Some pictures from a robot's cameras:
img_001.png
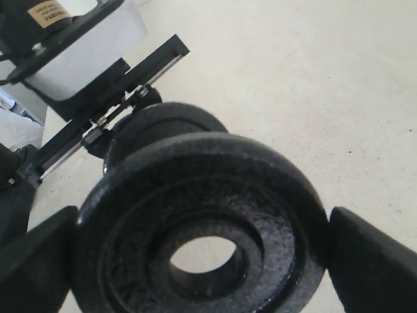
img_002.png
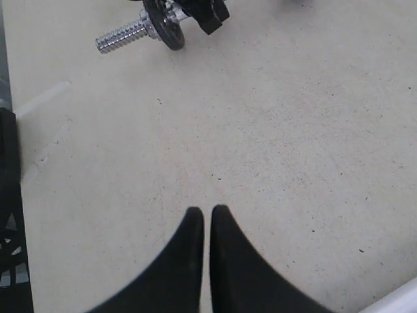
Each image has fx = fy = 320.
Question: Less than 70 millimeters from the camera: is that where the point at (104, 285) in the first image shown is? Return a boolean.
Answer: False

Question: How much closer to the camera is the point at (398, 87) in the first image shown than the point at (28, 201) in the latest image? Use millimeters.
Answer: 64 millimeters.

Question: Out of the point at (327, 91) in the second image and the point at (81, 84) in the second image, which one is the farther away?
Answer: The point at (81, 84) in the second image.

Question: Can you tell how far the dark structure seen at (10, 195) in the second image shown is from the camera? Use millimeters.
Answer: Roughly 435 millimeters.

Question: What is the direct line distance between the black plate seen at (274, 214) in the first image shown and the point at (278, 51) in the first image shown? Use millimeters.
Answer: Roughly 417 millimeters.

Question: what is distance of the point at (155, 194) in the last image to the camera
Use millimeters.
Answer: Roughly 369 millimeters.

